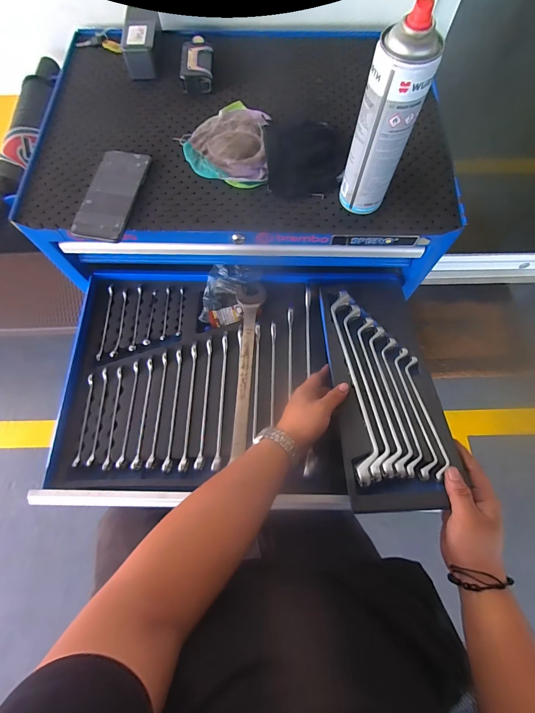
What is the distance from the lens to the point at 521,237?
156.4 cm

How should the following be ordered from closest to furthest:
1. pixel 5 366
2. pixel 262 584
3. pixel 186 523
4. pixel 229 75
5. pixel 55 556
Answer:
pixel 186 523 → pixel 262 584 → pixel 229 75 → pixel 55 556 → pixel 5 366

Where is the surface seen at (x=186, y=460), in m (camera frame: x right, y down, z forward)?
(-0.131, 0.169, 0.532)

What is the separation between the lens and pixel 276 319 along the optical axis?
0.605m

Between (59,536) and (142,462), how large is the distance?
3.605 ft

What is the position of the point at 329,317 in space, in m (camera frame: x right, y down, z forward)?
(0.107, -0.067, 0.567)

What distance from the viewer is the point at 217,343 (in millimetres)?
586

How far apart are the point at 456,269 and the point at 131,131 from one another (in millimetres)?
1439

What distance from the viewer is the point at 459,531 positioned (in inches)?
14.56

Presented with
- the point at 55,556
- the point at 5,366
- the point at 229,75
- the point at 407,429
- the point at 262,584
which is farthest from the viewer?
the point at 5,366

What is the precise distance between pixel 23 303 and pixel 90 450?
1055 millimetres

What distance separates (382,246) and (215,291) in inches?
12.00

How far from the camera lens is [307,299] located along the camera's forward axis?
1.970 ft

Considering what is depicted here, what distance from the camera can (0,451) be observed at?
135.7 cm

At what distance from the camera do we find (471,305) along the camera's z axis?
149.3 cm

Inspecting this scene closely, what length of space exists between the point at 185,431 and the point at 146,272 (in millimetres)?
325

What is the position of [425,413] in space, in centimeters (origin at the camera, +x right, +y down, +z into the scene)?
(22.1, 7.9, 45.9)

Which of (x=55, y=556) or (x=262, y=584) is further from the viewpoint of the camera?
(x=55, y=556)

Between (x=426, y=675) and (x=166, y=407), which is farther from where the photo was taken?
(x=166, y=407)

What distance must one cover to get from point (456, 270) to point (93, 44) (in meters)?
1.490

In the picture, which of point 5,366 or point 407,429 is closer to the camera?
point 407,429

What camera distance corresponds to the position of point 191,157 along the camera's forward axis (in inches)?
20.43

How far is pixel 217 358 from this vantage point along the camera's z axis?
0.582 meters
